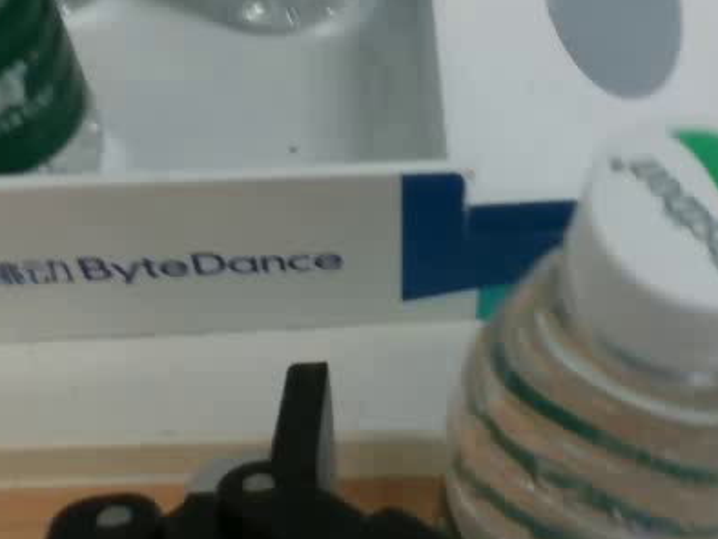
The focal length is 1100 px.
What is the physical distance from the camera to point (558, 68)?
0.312m

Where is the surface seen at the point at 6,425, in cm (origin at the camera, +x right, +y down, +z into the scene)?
(-10.6, 4.7, 33.8)

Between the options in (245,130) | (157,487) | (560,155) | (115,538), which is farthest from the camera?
(245,130)

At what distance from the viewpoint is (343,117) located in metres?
0.394

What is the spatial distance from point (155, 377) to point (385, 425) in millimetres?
73

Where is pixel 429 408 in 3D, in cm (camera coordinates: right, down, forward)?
(2.2, 4.3, 34.1)

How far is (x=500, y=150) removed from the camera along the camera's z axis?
29.6 centimetres

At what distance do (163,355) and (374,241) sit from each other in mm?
84

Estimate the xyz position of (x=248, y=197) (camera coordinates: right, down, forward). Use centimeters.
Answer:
(-2.9, -1.9, 29.3)

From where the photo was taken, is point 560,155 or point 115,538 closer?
point 115,538

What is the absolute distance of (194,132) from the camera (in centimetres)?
39.2

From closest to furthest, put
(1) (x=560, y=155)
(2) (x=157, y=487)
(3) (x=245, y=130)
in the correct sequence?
(1) (x=560, y=155)
(2) (x=157, y=487)
(3) (x=245, y=130)

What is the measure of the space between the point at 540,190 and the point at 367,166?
0.152 feet

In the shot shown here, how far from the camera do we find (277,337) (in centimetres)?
35.5

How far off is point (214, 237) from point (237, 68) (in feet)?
0.386

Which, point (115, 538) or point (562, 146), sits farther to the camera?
point (562, 146)

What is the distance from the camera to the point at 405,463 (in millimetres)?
323

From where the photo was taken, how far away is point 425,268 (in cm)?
32.7

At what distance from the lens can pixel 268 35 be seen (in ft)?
1.360

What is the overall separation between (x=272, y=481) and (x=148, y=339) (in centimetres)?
22.1

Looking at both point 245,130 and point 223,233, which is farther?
point 245,130

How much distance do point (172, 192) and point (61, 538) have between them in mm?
171

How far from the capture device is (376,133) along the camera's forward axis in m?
0.390
